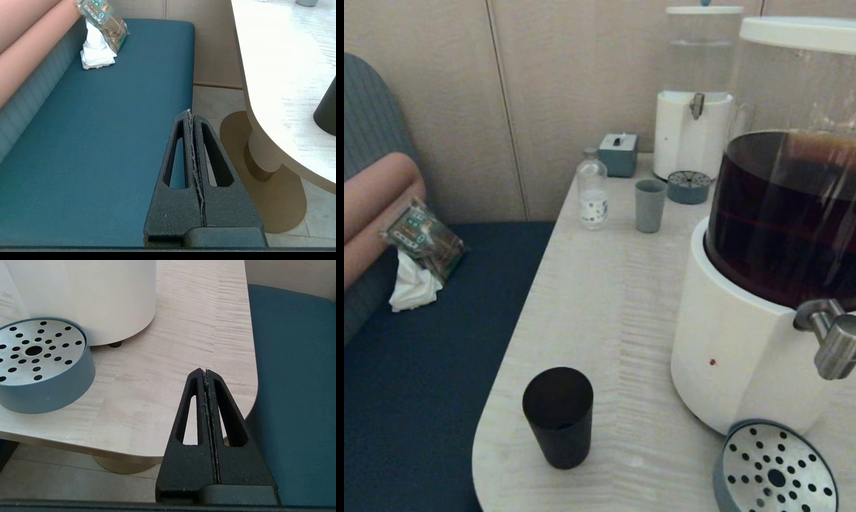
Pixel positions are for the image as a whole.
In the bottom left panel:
Question: What's the distance to the drip tray @ (33, 362) from the camera position (mm)?
Answer: 260

Question: Straight-line distance, the drip tray @ (33, 362) to the surface at (267, 363) (mm)?
Answer: 703

Question: What distance separates the surface at (240, 288) from the camera (mm)?
Answer: 500

